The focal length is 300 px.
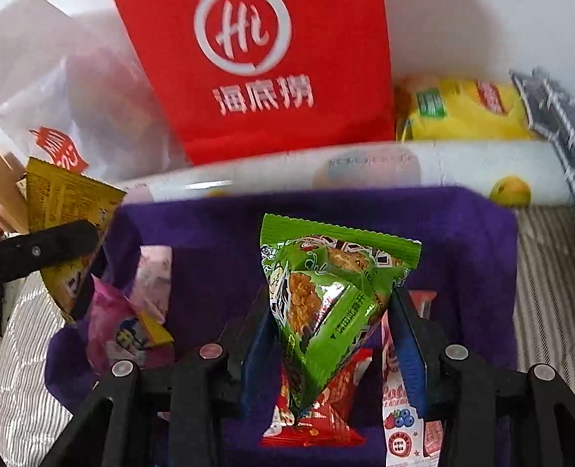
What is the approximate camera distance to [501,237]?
6.68 inches

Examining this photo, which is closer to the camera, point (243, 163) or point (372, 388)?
point (372, 388)

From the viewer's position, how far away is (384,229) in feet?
0.72

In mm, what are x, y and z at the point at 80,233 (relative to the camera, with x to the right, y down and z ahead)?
(-114, 2, 139)

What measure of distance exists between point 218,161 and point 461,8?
31.0cm

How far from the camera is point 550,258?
169 mm

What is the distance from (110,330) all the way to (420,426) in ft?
0.61

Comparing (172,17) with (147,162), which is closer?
(172,17)

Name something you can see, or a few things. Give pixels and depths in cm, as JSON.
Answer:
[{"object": "red packet", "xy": [322, 413], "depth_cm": 13.4}, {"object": "green triangular snack pouch", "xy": [327, 296], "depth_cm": 9.3}, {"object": "white berry bar", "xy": [402, 424], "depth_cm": 11.7}, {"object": "red paper bag", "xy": [254, 29], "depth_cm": 19.6}]

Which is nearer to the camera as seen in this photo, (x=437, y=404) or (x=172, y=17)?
(x=437, y=404)

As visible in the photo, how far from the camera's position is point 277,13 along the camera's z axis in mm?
181

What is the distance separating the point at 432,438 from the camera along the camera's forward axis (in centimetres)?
10.3

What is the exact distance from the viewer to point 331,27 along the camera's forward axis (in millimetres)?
181

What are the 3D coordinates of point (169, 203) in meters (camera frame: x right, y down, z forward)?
(-0.113, -0.027, 0.273)

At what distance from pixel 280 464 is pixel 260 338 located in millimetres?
115

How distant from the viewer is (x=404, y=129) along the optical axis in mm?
246

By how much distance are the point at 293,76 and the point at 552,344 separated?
279mm

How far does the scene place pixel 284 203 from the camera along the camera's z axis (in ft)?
0.78
